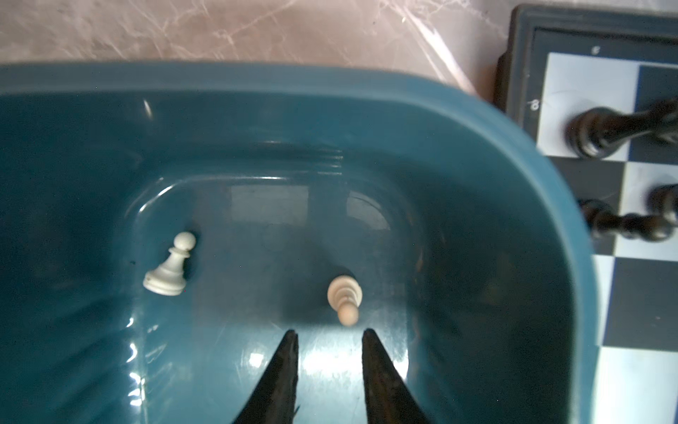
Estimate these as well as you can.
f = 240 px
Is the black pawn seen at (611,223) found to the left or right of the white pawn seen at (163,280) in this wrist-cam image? right
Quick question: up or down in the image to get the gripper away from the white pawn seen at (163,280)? down
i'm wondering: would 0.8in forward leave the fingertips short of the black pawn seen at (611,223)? no
